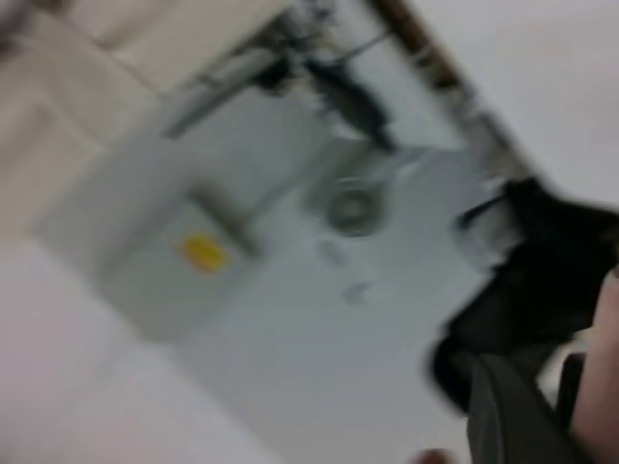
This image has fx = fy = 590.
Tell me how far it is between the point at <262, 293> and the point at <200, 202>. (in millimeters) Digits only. 600
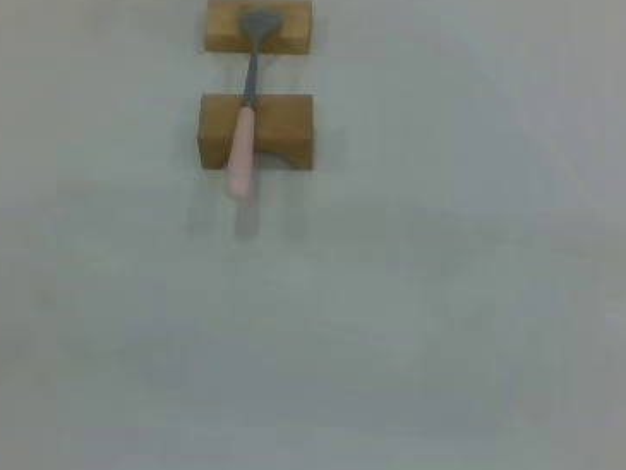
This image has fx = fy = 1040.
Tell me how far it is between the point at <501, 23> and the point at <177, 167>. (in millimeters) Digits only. 212
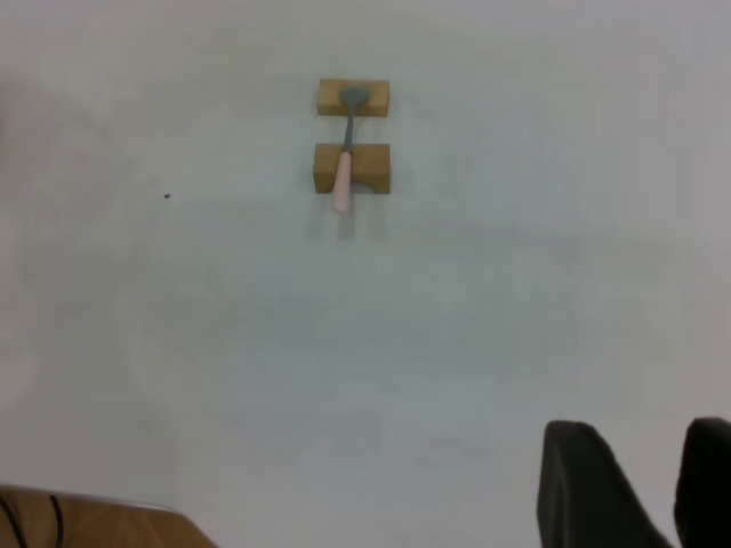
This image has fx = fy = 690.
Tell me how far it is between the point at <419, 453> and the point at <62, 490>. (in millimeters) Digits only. 236
